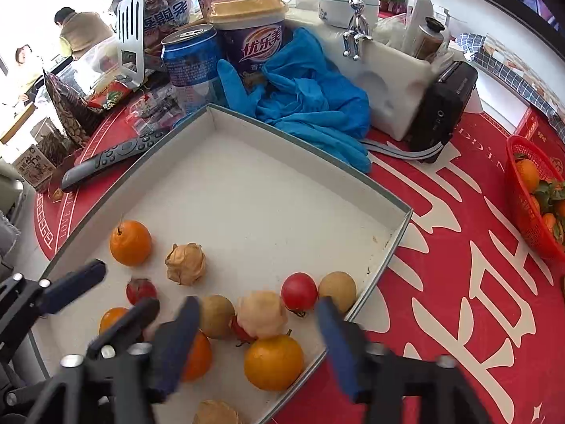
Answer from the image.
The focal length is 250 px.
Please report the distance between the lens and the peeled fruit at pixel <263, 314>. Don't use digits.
twelve centimetres
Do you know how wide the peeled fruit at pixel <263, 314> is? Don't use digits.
three centimetres
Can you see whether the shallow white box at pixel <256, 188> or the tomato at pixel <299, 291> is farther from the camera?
the shallow white box
